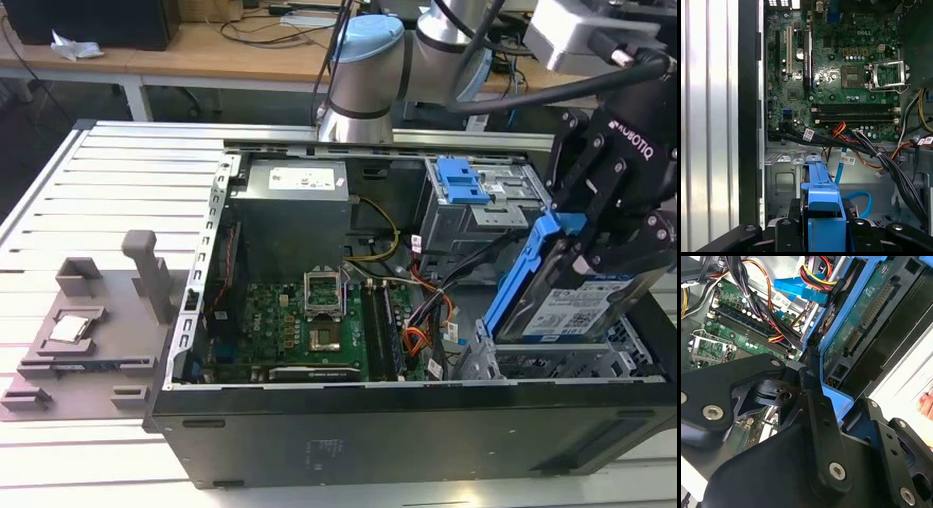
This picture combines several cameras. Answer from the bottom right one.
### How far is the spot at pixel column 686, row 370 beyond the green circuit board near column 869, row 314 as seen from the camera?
0.32m.

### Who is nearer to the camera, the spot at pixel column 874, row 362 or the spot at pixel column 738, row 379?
The spot at pixel column 738, row 379.

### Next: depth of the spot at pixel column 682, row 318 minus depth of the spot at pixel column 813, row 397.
0.27m.

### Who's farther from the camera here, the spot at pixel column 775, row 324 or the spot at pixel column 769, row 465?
The spot at pixel column 775, row 324.

